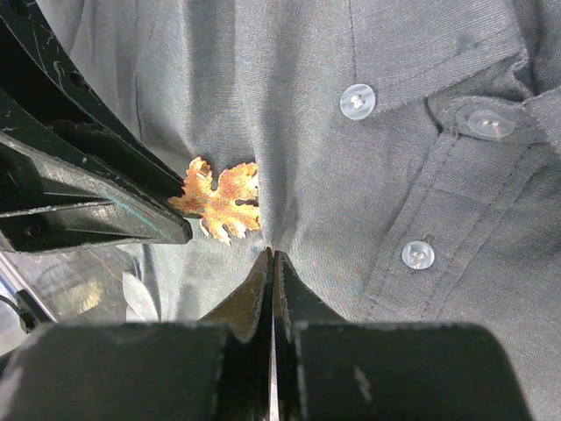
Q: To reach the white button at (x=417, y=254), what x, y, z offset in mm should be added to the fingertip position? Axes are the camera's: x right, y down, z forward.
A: [55, -4, -19]
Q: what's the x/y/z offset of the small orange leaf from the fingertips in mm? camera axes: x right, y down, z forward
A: [-29, -23, 19]
